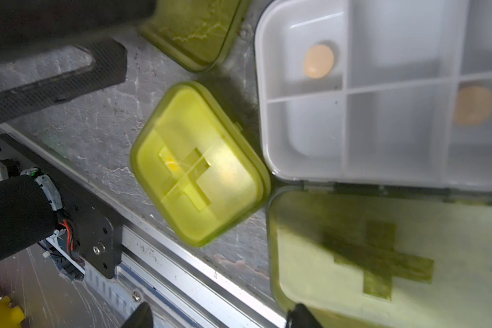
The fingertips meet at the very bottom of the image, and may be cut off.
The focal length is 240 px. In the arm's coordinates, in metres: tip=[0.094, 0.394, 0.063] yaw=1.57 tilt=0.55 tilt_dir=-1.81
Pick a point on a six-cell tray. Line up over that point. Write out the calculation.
Six-cell tray: at (398, 32)
Going straight down, the gripper lands at: (271, 247)
Gap right in the image ≈ 0.039 m
Gap up in the image ≈ 0.095 m
Image right, in the arm's axes = (cos(yaw), sin(yaw)) = (cos(1.57), sin(1.57)) = (0.001, 1.000)
Image up, in the arm's axes = (-sin(yaw), cos(yaw)) = (-1.000, 0.001)
Move = gap right × image right + gap up × image up = 0.039 × (0.001, 1.000) + 0.095 × (-1.000, 0.001) = (-0.095, 0.039) m
New position = tip + move = (0.094, 0.394) + (-0.095, 0.039) = (-0.001, 0.433) m
Length of the move = √((-0.095)² + 0.039²) = 0.103 m
Already lined up (within 0.02 m)? 0.103 ≥ 0.02, so no
